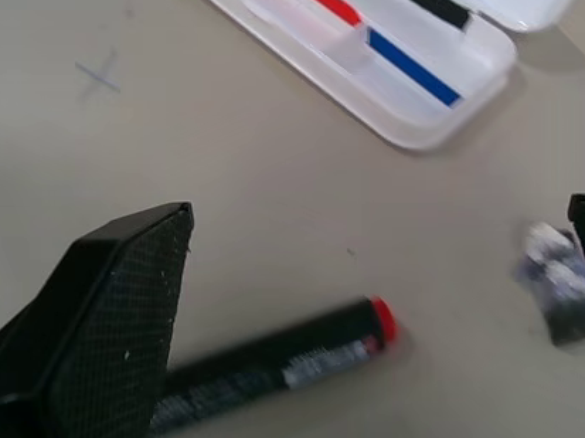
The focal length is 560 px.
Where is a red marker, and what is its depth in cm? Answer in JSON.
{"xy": [265, 363], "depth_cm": 16.6}
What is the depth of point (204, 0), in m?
0.275
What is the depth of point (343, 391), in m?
0.177
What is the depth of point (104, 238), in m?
0.076
